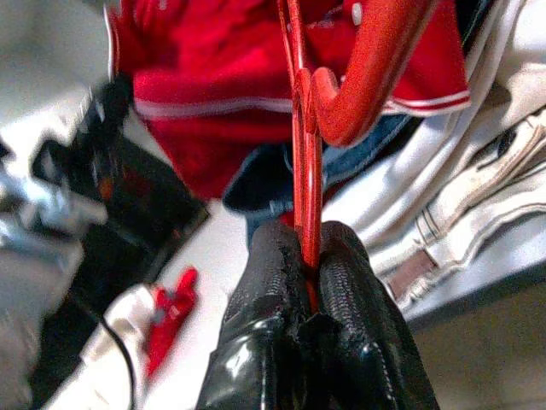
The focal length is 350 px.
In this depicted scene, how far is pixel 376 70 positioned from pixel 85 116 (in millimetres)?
274

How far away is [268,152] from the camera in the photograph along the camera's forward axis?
317mm

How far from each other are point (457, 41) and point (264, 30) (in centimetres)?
13.4

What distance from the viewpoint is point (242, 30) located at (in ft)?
0.86

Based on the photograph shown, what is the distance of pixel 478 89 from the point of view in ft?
0.68

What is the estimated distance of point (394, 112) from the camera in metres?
0.21

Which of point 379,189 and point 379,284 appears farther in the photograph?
point 379,189

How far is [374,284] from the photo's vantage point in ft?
0.22

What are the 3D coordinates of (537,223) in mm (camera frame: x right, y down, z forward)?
(142, 12, 184)

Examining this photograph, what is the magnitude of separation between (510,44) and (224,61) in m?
0.19

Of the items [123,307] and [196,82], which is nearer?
[196,82]

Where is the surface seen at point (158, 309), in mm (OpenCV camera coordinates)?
(-246, 235, 752)

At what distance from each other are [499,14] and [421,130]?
0.07 metres

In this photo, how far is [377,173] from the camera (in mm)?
237

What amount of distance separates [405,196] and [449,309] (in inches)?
2.97

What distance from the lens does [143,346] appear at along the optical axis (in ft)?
2.36

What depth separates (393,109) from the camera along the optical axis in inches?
8.35

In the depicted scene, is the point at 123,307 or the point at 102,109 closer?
the point at 102,109

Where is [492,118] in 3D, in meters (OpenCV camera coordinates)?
(0.136, -0.051, 0.211)

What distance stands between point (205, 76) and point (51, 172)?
13.3cm

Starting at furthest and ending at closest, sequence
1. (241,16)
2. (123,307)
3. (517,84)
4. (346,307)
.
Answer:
(123,307), (241,16), (517,84), (346,307)

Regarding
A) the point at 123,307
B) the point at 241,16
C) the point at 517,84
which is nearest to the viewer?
the point at 517,84

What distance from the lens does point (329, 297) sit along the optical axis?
65 mm
